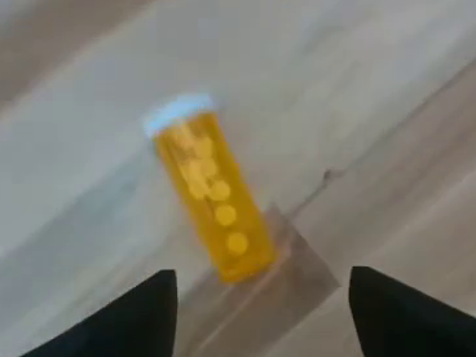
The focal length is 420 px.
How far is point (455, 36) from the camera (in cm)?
17.5
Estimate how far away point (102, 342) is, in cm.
6.7
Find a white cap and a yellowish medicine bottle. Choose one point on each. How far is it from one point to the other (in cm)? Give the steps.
White cap: at (194, 104), depth ≈ 16.5 cm
Yellowish medicine bottle: at (183, 127), depth ≈ 16.1 cm
Offset in the image plane ≈ 1.1 cm
Depth offset = 16.5 - 16.1 = 0.4 cm
Total distance = √(offset in the image plane² + depth offset²) = √(1.1² + 0.4²) = 1.2 cm
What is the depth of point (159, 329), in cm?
8.8
